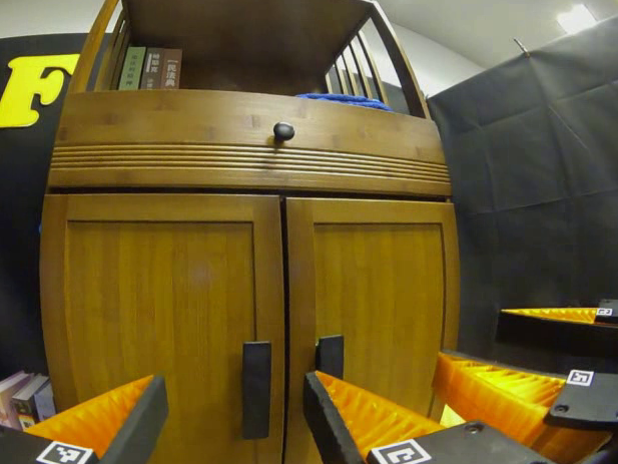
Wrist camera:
Is it the spot at pixel (417, 226) or the spot at pixel (209, 234) that's farther from the camera?
Answer: the spot at pixel (417, 226)
The spot at pixel (382, 411) closer than 8 cm to the lens?
Answer: nope
How far does the camera sit from the dark vertical handle at (255, 389)?
Answer: 30.1 cm
In terms of distance from the camera, by what margin does the spot at pixel (307, 14) exceed the spot at pixel (440, 431)?
Answer: 54.3 cm
